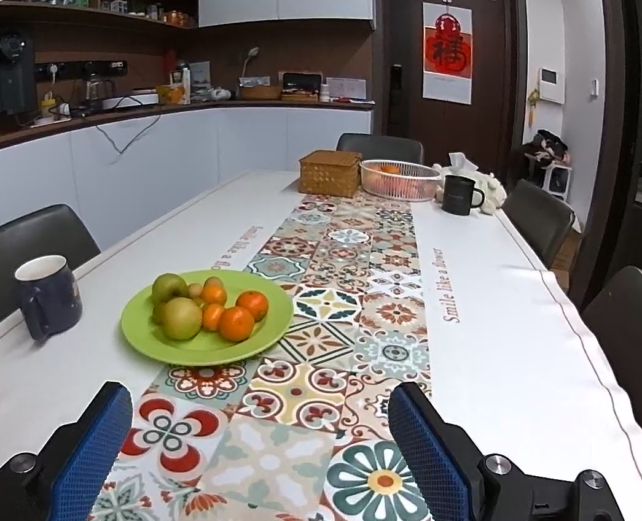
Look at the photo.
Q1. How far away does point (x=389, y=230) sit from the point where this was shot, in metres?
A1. 0.827 metres

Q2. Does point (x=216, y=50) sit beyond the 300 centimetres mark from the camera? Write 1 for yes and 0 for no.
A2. 0

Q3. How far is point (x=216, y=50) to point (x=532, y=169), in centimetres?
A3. 213.9 centimetres

